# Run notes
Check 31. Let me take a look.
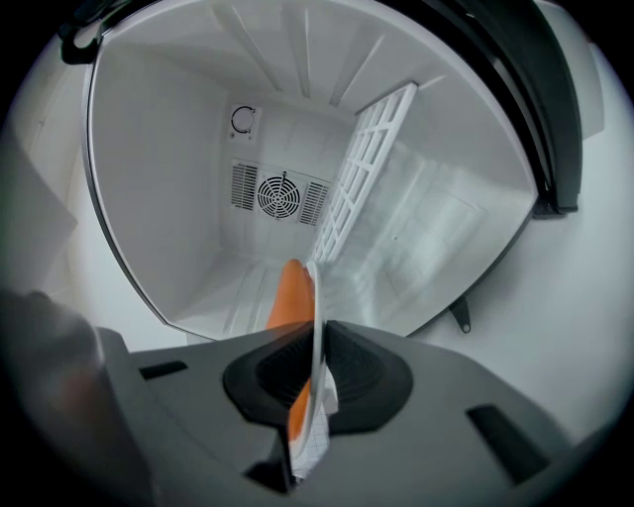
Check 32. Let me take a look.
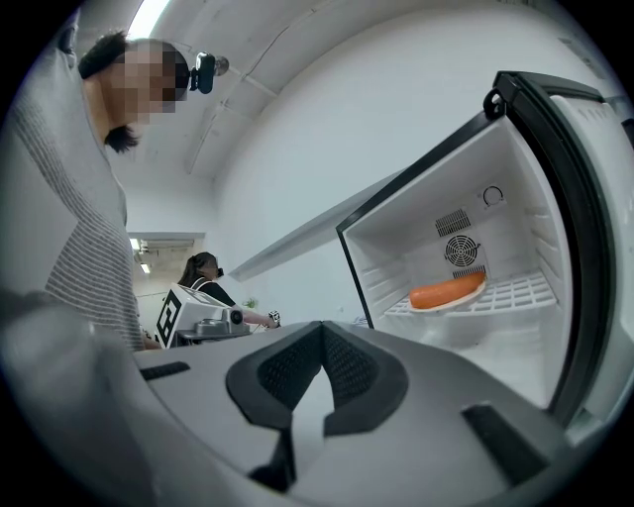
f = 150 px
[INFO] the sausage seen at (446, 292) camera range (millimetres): 238
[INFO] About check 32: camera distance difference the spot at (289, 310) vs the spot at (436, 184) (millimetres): 1163
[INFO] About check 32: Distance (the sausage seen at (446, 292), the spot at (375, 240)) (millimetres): 230
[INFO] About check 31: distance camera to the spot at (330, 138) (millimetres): 214
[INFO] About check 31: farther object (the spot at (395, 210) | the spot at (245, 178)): spot at (395, 210)
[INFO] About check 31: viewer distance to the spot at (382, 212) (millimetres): 299
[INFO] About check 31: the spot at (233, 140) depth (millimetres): 206
